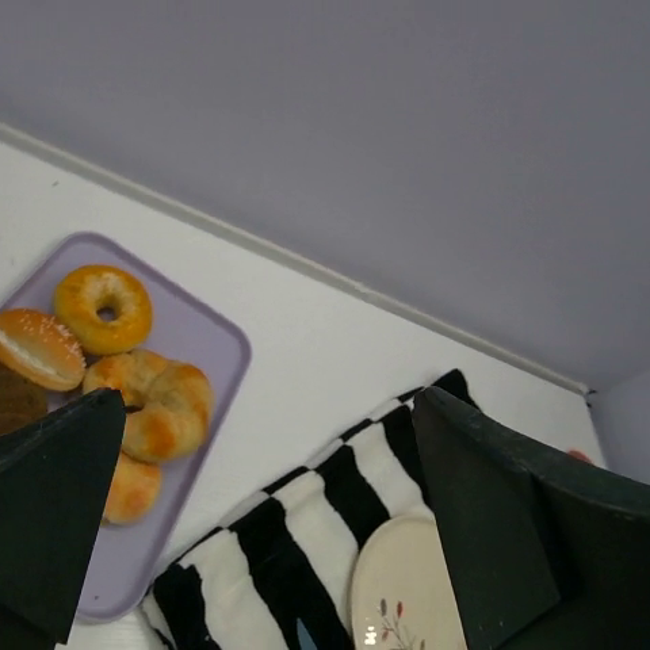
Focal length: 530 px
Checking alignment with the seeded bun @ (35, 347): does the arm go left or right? left
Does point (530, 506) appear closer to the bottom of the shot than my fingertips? yes
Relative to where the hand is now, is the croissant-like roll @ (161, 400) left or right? left
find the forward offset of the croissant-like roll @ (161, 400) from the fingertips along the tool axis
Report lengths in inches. 5.9
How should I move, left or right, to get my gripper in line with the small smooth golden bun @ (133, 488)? left
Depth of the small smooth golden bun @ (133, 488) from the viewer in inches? 16.0
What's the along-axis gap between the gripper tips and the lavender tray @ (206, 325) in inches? 10.9
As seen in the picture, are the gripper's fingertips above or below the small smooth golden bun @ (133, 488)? above
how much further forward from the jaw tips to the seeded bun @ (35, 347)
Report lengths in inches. 6.5
